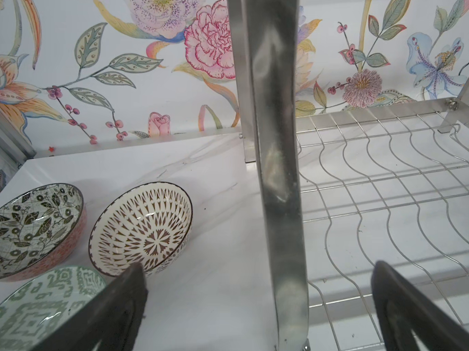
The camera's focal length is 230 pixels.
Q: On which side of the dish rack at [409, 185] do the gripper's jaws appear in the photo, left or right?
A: Left
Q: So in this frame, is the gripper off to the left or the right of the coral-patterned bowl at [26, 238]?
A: Right
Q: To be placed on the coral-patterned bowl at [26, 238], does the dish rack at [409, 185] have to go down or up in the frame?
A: Down
